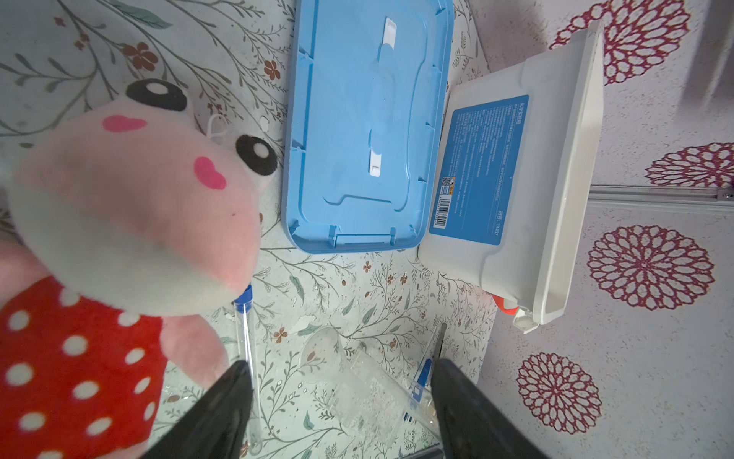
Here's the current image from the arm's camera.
Question: Which statement about distance from the camera is false: the pink plush is nearer or the blue lid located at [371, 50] is nearer?
Answer: the blue lid is nearer

Question: To switch this shot from landscape to portrait, suppose you rotate it a quarter turn to the right, clockwise. Would the pink plush then sit above or below the blue lid?
Answer: above

Question: Would pushing the pink plush to the left, as seen from the camera, move it toward the blue lid?
Answer: no

Question: Suppose a person claims the blue lid is farther from the lens than the pink plush. Is that person right or wrong?
Answer: right

